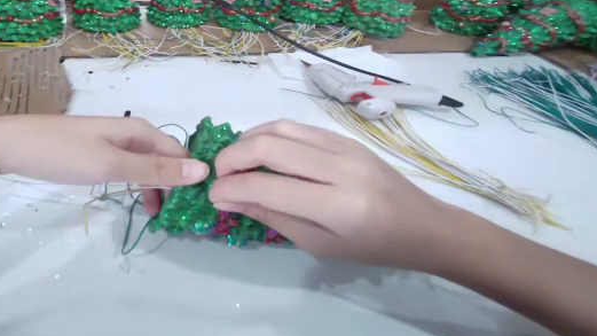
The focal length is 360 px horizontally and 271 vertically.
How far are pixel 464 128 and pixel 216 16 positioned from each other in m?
0.366

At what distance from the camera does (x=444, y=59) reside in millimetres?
549

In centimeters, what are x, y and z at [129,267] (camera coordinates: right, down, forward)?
(-11.0, 8.5, 25.5)

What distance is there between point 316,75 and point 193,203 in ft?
0.905

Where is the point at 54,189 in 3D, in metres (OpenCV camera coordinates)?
(-0.186, 0.029, 0.267)

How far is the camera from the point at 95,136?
0.167 metres

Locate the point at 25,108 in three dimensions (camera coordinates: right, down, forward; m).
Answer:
(-0.254, -0.062, 0.292)

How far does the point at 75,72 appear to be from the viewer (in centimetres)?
35.1

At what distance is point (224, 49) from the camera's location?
433mm

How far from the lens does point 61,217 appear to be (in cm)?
26.0

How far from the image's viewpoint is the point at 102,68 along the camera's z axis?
0.367 metres

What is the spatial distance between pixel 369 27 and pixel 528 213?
347 millimetres

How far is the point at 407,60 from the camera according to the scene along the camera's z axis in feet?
1.730

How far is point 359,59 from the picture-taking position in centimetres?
48.9

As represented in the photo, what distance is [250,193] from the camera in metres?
0.178

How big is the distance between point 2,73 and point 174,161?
28.9 centimetres
